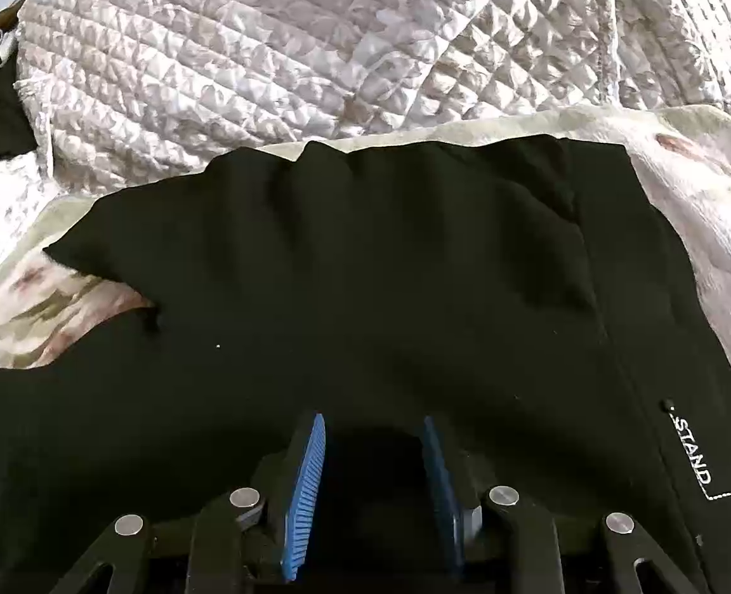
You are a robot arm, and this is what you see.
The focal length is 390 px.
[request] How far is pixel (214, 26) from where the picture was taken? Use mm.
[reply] about 364 mm
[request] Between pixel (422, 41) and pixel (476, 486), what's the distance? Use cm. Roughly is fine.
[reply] about 40 cm
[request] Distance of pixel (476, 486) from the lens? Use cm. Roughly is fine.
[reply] about 8 cm
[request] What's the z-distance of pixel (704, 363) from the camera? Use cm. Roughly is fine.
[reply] about 13 cm
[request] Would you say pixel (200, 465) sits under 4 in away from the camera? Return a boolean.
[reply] false
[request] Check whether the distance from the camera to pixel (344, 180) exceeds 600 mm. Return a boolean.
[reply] false
